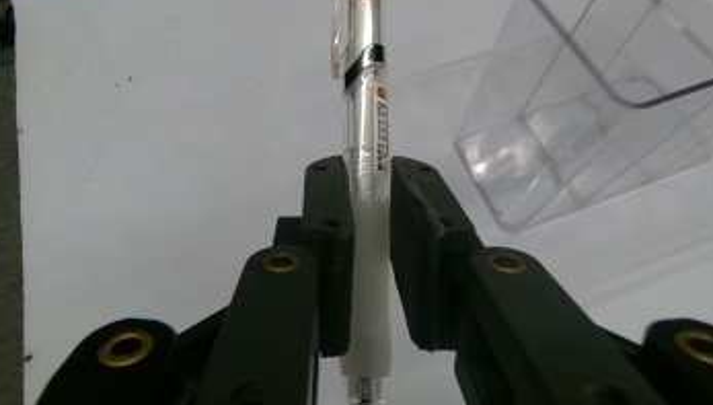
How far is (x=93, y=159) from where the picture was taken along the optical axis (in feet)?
0.754

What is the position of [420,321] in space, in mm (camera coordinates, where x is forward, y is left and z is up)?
(84, -12, -22)

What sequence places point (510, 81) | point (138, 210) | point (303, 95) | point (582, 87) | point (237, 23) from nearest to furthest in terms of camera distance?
1. point (582, 87)
2. point (510, 81)
3. point (138, 210)
4. point (303, 95)
5. point (237, 23)

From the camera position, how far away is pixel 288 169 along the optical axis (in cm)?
23.1

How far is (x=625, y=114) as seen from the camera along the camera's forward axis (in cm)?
13.2

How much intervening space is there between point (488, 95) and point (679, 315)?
0.132 meters

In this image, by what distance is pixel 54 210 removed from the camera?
0.217m

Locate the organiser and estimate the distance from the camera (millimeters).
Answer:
(609, 89), 130 millimeters

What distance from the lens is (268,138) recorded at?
23.8 centimetres

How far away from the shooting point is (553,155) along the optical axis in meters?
0.162

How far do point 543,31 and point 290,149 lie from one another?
134 mm

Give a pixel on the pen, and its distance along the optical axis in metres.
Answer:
(368, 151), 0.098 metres

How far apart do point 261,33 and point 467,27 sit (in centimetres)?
12.7

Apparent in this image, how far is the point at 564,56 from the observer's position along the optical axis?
0.141 m

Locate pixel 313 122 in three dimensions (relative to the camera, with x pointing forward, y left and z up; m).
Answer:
(0.243, 0.024, 0.044)

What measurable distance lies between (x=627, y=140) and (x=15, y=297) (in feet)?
3.178

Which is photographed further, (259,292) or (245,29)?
(245,29)

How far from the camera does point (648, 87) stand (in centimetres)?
21.9

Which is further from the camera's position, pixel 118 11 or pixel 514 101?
pixel 118 11
